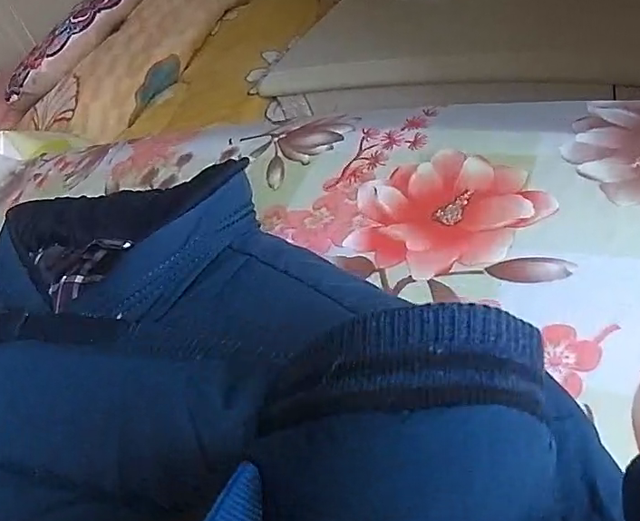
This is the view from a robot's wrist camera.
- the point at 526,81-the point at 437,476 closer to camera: point at 437,476
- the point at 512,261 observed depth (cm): 20.8
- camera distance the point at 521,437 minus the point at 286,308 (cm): -10.4
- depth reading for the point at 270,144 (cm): 33.2
